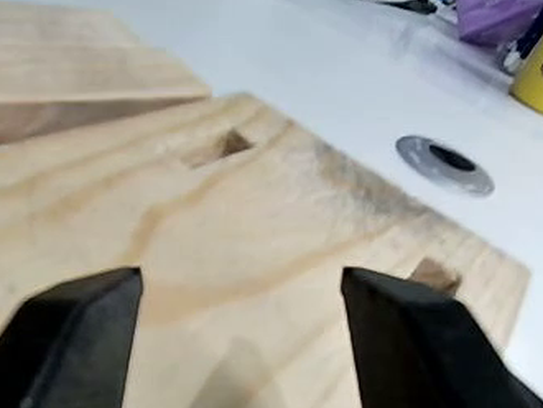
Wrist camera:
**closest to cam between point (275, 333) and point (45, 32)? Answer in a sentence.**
I'd say point (275, 333).

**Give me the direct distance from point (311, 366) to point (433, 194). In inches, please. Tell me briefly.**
Approximately 6.8 in.

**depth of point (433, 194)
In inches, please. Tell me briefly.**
About 10.2 in from the camera.

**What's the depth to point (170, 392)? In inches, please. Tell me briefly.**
About 3.5 in from the camera.

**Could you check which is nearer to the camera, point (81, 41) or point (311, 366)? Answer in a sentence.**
The nearer one is point (311, 366).

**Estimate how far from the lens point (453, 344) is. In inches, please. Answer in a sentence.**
The depth is 2.8 in.

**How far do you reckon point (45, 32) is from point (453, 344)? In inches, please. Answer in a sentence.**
It comes to 7.6 in.

